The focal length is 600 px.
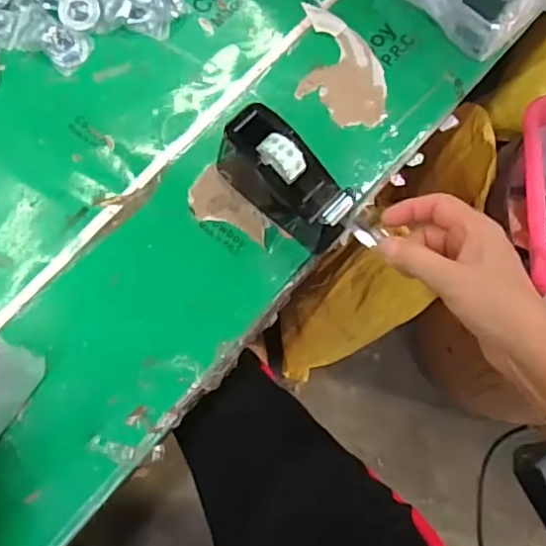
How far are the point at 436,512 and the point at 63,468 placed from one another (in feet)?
2.497

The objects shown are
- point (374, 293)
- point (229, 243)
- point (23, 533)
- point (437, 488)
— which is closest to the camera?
point (23, 533)

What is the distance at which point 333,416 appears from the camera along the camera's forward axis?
3.445ft

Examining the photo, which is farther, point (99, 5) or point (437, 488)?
point (437, 488)

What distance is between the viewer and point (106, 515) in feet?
3.134

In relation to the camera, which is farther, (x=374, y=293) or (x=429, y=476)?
(x=429, y=476)

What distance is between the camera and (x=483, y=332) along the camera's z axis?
380mm

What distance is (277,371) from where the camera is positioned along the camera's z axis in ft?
3.435

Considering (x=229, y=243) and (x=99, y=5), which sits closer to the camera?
(x=229, y=243)

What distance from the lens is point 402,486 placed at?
39.73 inches

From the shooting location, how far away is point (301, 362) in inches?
40.58

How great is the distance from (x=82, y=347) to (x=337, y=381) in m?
0.665

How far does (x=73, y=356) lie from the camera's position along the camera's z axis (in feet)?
1.495

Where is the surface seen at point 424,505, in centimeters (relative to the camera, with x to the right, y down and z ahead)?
(25.5, 39.1, 100.4)

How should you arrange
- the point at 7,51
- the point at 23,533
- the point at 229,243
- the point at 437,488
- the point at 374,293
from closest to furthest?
the point at 23,533, the point at 229,243, the point at 7,51, the point at 374,293, the point at 437,488

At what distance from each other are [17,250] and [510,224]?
0.520 meters

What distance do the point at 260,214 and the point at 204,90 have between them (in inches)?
5.16

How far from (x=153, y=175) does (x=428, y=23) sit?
0.963 ft

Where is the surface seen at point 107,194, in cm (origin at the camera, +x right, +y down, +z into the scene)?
(-13.7, -6.5, 49.7)

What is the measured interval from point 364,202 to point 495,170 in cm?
29.4

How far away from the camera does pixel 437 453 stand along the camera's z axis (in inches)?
39.48

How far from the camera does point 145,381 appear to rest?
45.4 centimetres

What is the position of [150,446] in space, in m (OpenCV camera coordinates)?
(-0.089, 0.126, 0.436)
